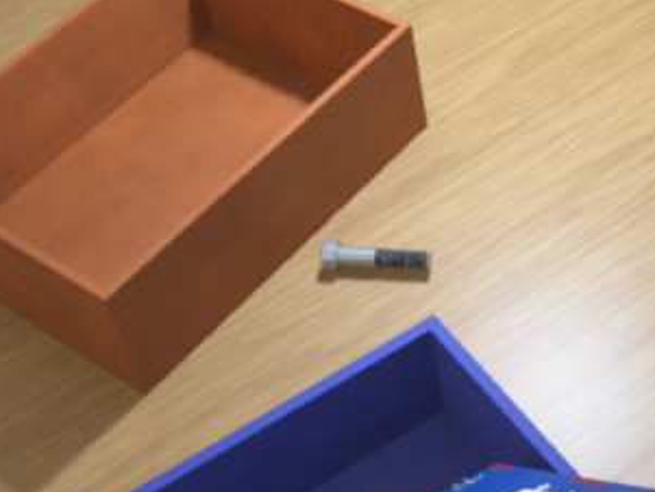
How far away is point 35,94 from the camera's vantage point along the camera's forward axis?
1040mm

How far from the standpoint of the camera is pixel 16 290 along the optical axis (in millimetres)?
961

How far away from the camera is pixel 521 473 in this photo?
2.442ft

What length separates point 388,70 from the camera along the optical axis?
3.230 ft

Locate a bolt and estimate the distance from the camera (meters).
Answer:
(371,257), 0.958 meters

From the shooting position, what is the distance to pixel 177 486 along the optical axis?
2.628 ft

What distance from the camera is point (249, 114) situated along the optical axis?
3.534 feet

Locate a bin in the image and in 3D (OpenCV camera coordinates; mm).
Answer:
(159,144), at (-110, -67, 1071)

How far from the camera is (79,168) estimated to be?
106.8 cm

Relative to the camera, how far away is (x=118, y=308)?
0.880 m

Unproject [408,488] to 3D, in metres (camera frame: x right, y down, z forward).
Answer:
(0.044, 0.132, 0.854)
